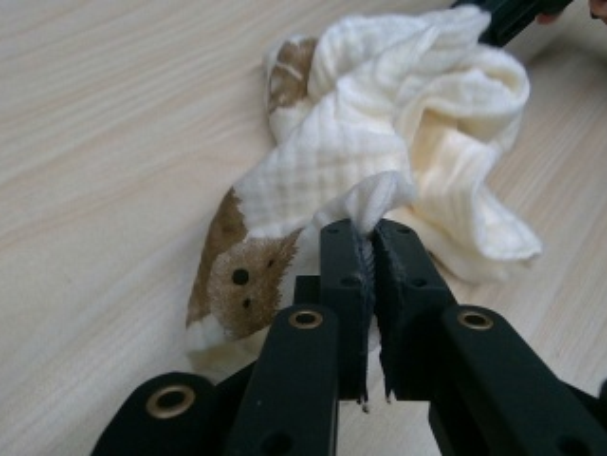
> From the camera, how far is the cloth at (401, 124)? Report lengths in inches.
about 6.1 in
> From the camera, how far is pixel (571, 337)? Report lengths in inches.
about 6.2 in
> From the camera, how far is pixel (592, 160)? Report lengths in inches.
about 8.3 in
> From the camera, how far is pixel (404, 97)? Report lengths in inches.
about 5.9 in
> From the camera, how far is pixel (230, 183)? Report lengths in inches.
about 6.9 in
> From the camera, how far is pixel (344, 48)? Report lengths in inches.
about 6.6 in
